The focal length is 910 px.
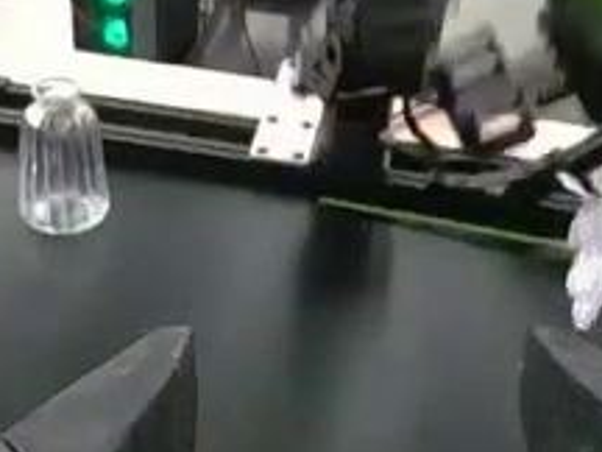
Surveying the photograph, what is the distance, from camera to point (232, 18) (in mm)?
2723

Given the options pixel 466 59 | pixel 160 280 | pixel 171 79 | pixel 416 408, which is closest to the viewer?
pixel 466 59

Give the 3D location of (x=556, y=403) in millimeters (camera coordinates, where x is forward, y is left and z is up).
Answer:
(94, -26, -18)

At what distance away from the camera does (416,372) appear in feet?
1.933

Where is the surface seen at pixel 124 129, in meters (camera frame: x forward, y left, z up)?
(0.782, 0.154, 0.084)

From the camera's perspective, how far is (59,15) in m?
3.019

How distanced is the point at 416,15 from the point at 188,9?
5.578 ft

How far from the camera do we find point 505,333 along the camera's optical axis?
627mm

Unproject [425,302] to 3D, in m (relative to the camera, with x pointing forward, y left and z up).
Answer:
(0.645, -0.088, -0.054)

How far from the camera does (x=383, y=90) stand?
696mm

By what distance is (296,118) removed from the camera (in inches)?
31.75

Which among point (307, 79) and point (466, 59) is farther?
point (307, 79)

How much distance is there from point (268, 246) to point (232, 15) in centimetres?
215.7

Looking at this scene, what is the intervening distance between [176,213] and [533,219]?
0.284 meters

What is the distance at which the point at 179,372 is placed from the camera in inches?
3.59

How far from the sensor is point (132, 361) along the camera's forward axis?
0.300 feet

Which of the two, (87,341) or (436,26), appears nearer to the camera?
(87,341)

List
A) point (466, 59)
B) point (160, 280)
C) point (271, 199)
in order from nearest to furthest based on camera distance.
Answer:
point (466, 59), point (160, 280), point (271, 199)

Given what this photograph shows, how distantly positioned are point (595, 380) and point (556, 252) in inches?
24.83

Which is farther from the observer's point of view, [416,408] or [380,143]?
[380,143]

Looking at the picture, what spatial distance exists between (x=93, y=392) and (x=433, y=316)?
56.3 centimetres

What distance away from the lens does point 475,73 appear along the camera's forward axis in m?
0.395

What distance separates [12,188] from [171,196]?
0.415 feet
